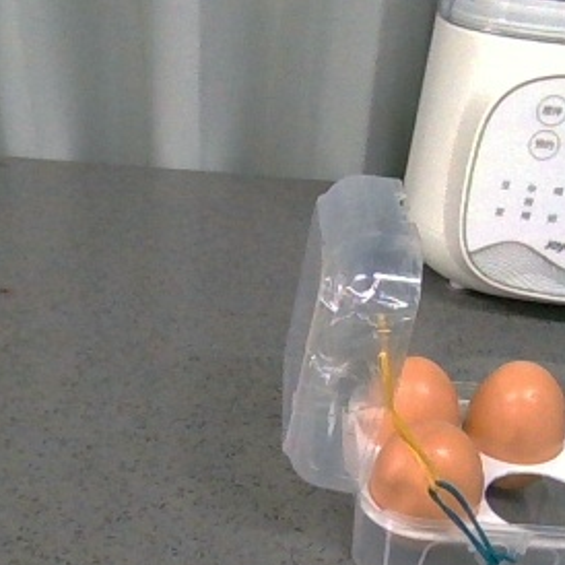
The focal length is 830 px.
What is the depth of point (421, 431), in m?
0.310
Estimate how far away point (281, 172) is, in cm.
75.9
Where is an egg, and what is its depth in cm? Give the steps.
Position in the image: (516, 423)
Edge pixels: (515, 361), (515, 462)
Size in the image = 462 - 361 = 101 px
True size ≈ 4.4 cm
Distance from the camera = focal length · true size / size in the image = 830 · 4.4 / 101 = 36.2 cm
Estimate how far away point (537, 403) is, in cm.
33.8
